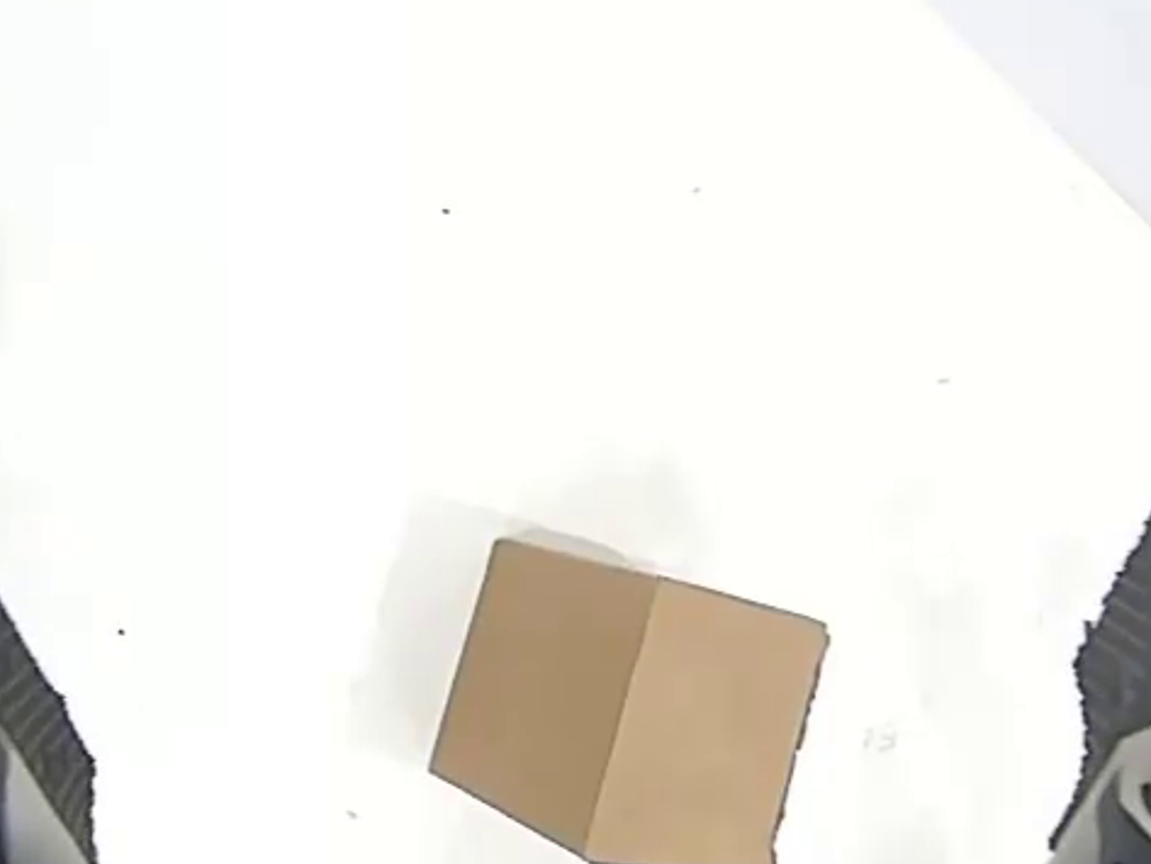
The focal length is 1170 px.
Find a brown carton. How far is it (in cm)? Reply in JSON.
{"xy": [626, 716], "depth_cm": 31.5}
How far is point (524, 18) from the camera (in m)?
0.377
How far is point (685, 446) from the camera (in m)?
0.437
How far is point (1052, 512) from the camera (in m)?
0.604
